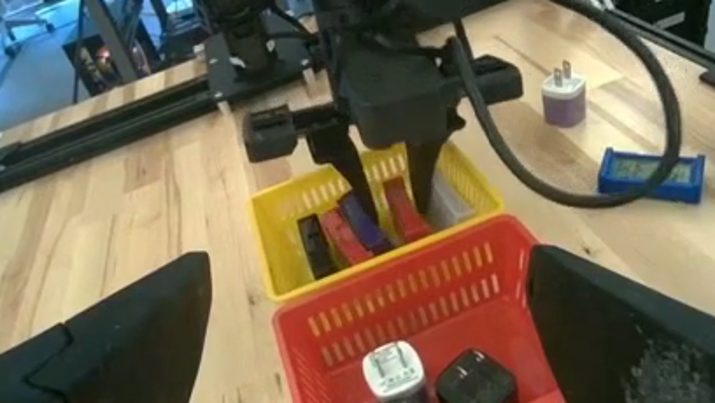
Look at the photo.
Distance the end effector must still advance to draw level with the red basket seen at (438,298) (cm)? 19.8 centimeters
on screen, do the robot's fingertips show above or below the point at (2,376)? Above
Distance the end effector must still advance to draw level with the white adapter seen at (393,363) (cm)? 15.0 centimeters
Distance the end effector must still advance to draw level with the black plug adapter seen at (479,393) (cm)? 12.0 centimeters
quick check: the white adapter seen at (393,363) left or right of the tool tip Right
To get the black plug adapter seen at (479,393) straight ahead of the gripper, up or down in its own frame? Down
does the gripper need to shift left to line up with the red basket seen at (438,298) No
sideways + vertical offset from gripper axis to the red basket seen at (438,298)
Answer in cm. Right: 5.8 centimeters; down: 13.4 centimeters
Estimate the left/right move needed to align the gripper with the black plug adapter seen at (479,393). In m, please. Right: 0.063 meters
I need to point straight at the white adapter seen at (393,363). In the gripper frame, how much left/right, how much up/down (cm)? Right: 2.6 centimeters; down: 14.2 centimeters
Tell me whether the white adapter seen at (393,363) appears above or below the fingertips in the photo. Below
